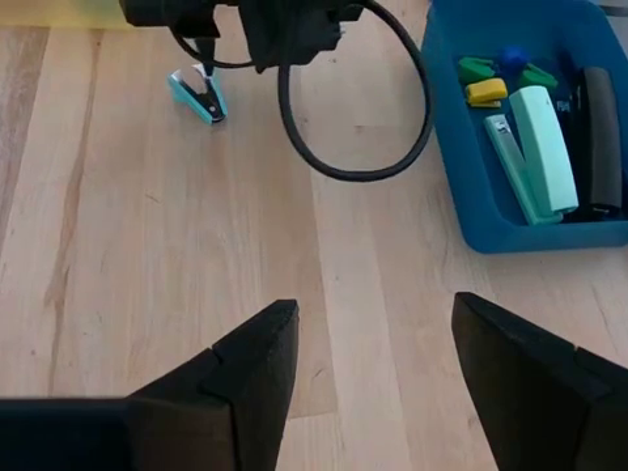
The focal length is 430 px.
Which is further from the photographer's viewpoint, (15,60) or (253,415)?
(15,60)

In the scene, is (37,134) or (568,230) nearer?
(568,230)

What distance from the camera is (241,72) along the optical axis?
418 mm

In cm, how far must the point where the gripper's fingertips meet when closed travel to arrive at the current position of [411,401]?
22.6

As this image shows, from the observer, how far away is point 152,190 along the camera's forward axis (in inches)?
13.90

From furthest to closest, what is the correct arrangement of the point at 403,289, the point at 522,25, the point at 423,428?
the point at 522,25 > the point at 403,289 > the point at 423,428

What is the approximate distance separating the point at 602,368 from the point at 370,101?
38.8 centimetres

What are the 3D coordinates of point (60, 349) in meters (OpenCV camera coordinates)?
(-0.172, 0.078, 0.295)

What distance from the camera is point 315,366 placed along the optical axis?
306 mm

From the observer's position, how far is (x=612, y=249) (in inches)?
14.83

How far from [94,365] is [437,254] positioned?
27.1cm

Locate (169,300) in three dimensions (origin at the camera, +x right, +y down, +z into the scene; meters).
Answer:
(-0.106, 0.048, 0.317)

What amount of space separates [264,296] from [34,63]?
306 mm

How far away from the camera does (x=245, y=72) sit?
0.419 metres

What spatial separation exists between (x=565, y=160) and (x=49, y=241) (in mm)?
420

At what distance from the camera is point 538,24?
0.434 metres

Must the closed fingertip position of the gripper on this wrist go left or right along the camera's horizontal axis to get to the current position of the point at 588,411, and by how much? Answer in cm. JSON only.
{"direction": "right", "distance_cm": 2.2}

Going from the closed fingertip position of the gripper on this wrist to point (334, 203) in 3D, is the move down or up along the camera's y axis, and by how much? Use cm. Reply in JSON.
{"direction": "up", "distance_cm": 4.7}

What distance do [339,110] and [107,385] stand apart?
0.987 feet

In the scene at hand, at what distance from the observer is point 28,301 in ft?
1.003

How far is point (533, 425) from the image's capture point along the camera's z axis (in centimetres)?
6.9

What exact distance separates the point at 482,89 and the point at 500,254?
0.171m

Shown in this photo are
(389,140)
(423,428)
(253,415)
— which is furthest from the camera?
(389,140)

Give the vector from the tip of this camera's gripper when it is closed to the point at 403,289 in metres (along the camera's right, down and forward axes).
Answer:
(0.057, 0.025, 0.231)

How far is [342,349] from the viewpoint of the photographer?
31.4 cm

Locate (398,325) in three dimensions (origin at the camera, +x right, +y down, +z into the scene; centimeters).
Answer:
(6.6, 6.9, 32.6)
